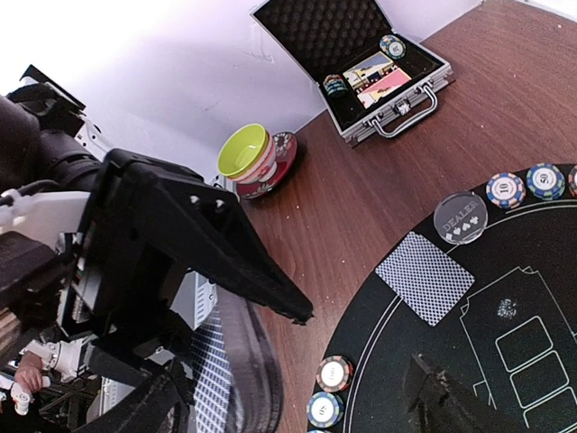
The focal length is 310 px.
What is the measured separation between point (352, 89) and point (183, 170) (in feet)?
1.493

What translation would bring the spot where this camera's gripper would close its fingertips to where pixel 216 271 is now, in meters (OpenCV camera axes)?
(-0.029, -0.034, 0.015)

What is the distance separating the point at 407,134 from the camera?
1.341ft

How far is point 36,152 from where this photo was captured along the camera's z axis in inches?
4.85

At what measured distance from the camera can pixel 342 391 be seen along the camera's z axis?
27.7 centimetres

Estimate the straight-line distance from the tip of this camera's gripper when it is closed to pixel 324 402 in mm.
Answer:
230

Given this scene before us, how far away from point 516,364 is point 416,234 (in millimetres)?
175

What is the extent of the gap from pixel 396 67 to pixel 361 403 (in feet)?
1.661

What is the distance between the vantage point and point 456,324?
243 millimetres

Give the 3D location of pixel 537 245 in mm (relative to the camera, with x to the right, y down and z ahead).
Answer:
(230, 30, 222)

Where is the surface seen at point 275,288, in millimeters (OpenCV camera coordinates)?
(-7, 29, 116)

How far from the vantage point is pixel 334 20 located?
49.9 centimetres

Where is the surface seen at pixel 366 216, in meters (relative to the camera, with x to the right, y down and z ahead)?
(0.094, 0.003, 0.385)

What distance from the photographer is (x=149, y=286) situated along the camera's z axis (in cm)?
14.8

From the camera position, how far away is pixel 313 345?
0.334 meters

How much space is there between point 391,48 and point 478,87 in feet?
0.672

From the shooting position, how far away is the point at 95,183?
11.0cm

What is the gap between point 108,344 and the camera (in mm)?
115

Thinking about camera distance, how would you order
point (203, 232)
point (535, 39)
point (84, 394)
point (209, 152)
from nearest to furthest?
point (203, 232), point (535, 39), point (209, 152), point (84, 394)

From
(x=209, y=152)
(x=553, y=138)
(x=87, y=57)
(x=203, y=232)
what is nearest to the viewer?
(x=203, y=232)

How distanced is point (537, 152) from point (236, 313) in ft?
1.148

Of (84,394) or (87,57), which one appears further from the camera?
(84,394)

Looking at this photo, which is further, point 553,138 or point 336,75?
point 336,75

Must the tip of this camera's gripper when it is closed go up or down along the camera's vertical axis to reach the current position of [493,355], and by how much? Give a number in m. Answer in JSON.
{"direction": "down", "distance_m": 0.068}

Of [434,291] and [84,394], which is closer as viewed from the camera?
[434,291]

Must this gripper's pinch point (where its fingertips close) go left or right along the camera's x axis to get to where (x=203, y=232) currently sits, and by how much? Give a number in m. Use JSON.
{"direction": "left", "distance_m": 0.034}

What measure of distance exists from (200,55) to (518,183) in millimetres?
576
